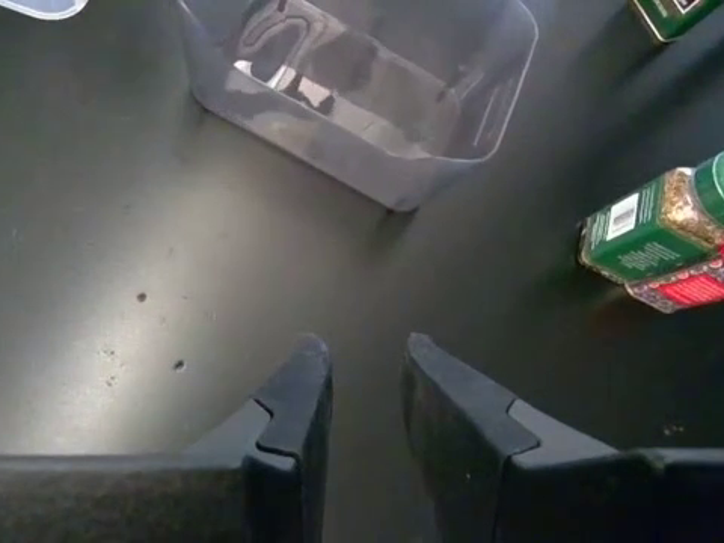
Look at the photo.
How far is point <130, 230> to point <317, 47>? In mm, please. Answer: Point <317, 47> lies at a distance from point <130, 230> of about 197 mm.
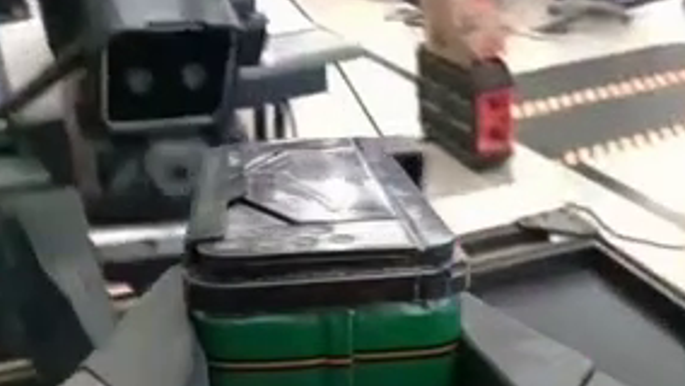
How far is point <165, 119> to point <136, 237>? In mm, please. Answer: Point <136, 237> lies at a distance from point <165, 119> of about 39 mm.
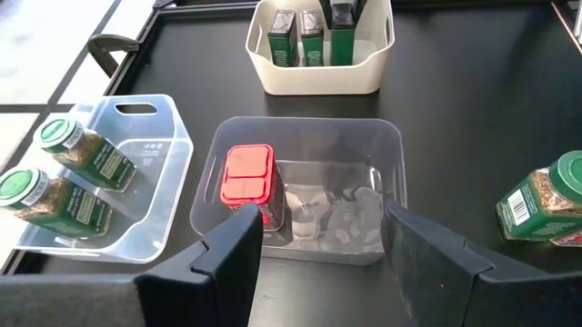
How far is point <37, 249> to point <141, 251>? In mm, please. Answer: Point <141, 251> lies at a distance from point <37, 249> of about 93 mm.
